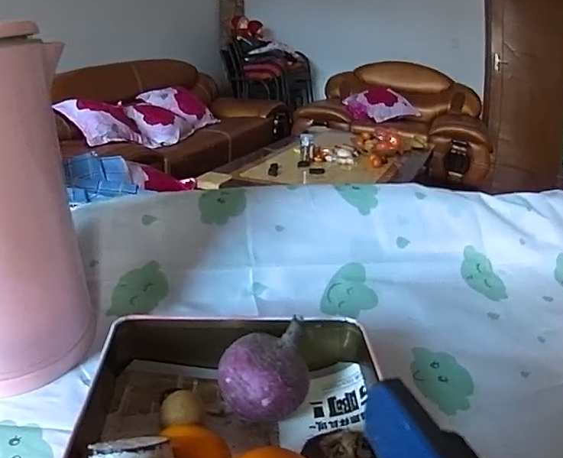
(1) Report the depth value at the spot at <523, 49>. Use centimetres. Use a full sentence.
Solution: Relative to the camera, the spot at <523, 49> sits at a depth of 366.5 centimetres.
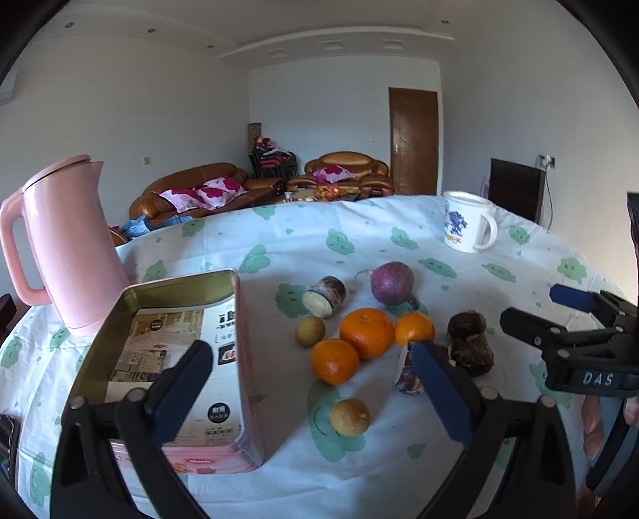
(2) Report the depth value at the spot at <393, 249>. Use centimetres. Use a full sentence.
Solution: Relative to the camera, the spot at <393, 249> sits at a depth of 40.1 centimetres.
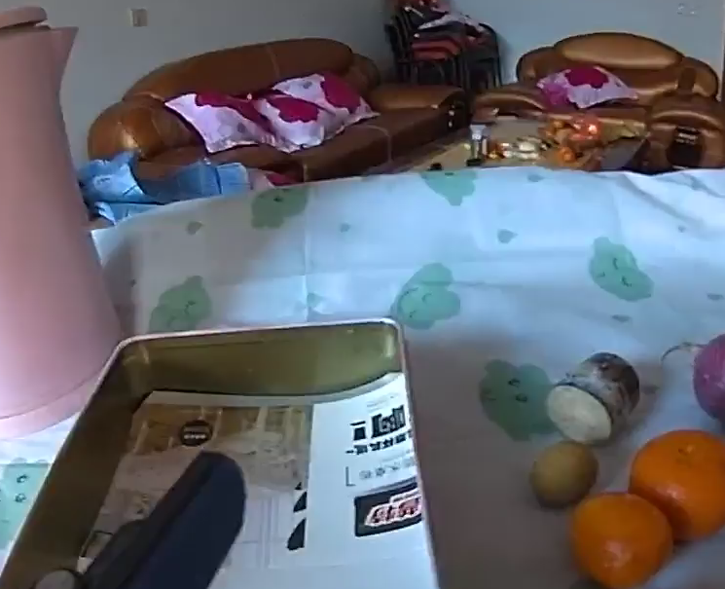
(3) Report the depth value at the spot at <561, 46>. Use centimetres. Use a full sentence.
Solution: Relative to the camera, the spot at <561, 46> sits at a depth of 361.0 centimetres.
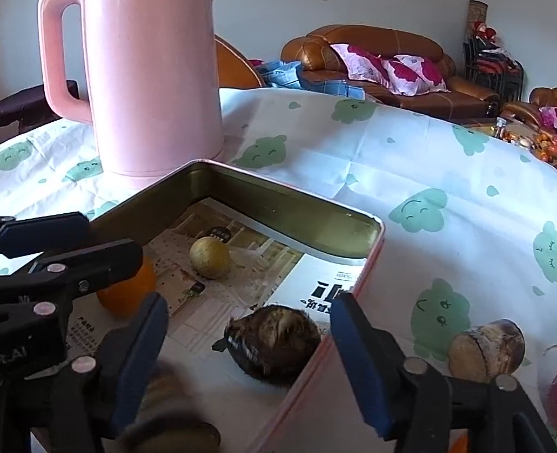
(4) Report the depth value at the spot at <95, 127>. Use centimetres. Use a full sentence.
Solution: Relative to the camera, the spot at <95, 127> sits at a depth of 29.3 centimetres.
